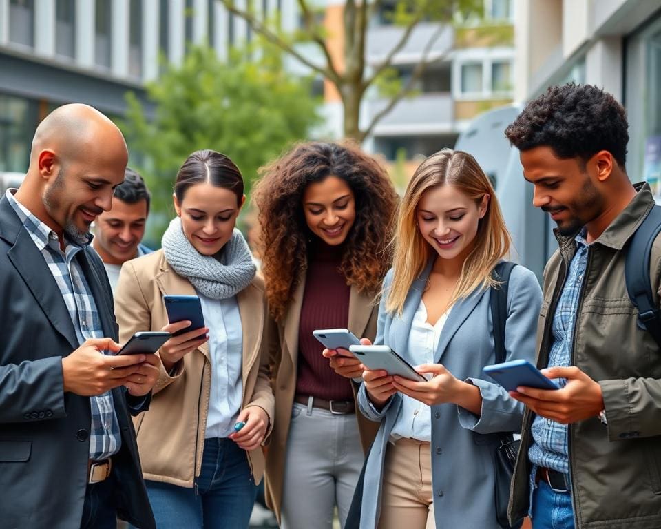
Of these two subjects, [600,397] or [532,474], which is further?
[532,474]

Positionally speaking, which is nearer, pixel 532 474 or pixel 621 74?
pixel 532 474

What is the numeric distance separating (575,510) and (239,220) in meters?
19.5

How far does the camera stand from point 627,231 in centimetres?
265

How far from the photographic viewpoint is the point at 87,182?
9.81ft

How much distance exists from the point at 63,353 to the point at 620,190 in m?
1.94

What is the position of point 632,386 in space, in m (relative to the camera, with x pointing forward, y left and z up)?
(2.50, -0.90, -0.36)

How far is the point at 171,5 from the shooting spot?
29609 mm

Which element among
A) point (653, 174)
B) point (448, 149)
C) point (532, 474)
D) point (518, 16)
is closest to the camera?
point (532, 474)

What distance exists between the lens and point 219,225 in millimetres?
3820

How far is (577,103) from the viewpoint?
280cm

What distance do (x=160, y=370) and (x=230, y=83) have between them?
815 inches

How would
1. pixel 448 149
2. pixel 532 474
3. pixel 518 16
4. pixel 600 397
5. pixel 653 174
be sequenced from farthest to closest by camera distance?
pixel 518 16 > pixel 653 174 > pixel 448 149 > pixel 532 474 > pixel 600 397

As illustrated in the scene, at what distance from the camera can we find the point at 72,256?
3.07m

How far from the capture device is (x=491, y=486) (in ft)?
10.5

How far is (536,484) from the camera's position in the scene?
297cm

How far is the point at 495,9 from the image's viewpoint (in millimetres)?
32812

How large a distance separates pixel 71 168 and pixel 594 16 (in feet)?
16.7

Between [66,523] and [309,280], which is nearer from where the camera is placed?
[66,523]

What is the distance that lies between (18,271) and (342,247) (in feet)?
5.71

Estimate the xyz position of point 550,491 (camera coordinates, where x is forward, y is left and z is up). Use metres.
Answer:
(2.87, -0.75, -0.78)

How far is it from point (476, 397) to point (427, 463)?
0.40m

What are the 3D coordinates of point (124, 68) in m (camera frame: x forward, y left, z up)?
(26.92, 6.61, 6.28)
